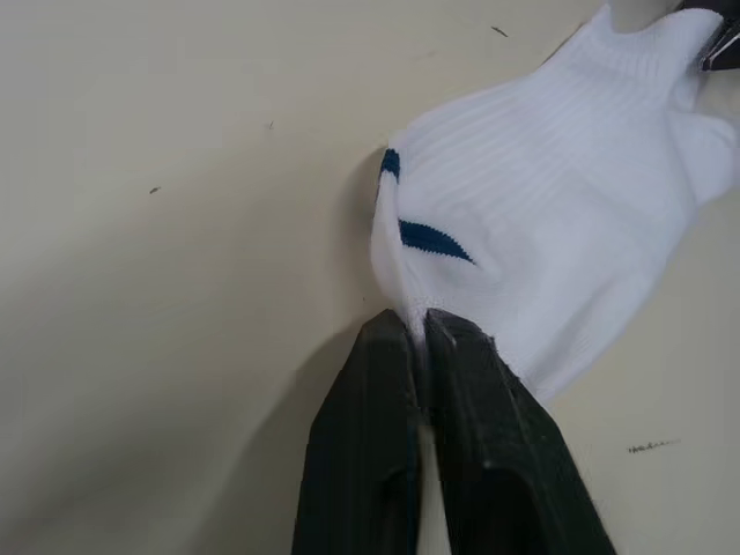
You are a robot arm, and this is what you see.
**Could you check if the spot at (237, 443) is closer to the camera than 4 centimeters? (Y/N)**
N.

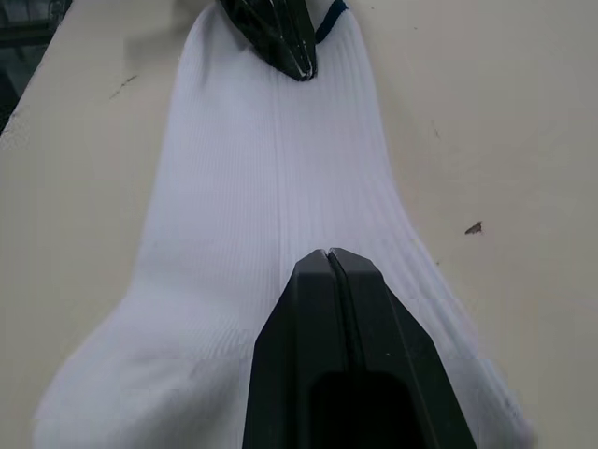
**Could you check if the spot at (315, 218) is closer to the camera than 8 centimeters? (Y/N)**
N.

